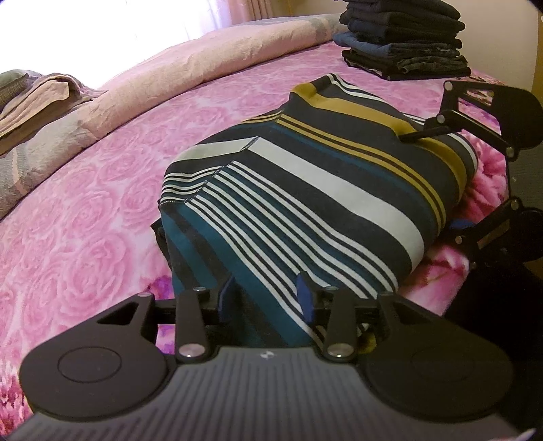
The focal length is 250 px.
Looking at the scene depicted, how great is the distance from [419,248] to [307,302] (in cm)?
10.0

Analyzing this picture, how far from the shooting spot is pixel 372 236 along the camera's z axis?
15.3cm

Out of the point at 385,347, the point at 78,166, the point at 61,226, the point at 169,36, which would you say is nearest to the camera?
the point at 385,347

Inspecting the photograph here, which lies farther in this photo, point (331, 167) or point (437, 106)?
point (437, 106)

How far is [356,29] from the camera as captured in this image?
510mm

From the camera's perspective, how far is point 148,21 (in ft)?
4.53

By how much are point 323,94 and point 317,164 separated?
0.13m

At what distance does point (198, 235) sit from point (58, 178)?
574 millimetres

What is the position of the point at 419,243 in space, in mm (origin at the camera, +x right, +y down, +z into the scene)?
(105, 16, 154)

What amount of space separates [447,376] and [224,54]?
2.820 feet

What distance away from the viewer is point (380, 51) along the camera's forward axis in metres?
0.45

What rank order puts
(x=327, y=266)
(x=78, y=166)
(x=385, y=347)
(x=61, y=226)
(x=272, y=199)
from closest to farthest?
(x=385, y=347) < (x=327, y=266) < (x=272, y=199) < (x=61, y=226) < (x=78, y=166)

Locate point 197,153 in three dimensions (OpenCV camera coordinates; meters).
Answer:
(-0.076, -0.071, 0.257)

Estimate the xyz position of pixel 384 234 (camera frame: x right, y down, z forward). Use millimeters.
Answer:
(76, 9, 152)

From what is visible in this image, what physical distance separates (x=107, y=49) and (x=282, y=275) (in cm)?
213.9

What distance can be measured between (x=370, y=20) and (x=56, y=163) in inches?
35.92

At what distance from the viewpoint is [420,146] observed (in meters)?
0.19

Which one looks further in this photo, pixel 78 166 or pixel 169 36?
pixel 169 36

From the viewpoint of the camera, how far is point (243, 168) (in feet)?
0.74

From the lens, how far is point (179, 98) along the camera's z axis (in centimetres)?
61.9

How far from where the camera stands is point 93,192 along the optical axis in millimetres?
373

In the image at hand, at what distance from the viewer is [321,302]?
0.10m

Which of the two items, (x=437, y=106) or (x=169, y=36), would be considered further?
(x=169, y=36)
